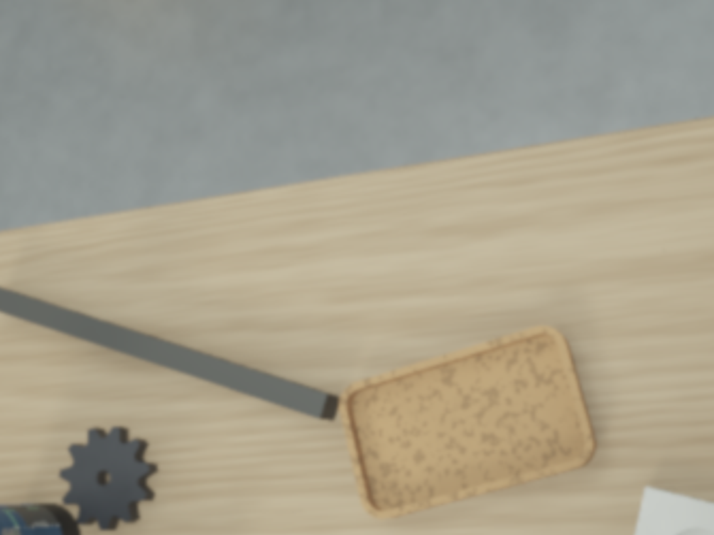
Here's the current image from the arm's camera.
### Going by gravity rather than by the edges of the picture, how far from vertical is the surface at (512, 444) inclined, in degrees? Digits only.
90

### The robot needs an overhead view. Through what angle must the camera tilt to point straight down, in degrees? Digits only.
25

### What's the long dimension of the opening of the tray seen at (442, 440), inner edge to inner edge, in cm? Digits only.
10

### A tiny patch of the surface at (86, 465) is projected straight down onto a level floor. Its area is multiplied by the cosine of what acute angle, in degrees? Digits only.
1

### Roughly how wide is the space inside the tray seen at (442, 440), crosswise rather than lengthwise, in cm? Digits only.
6

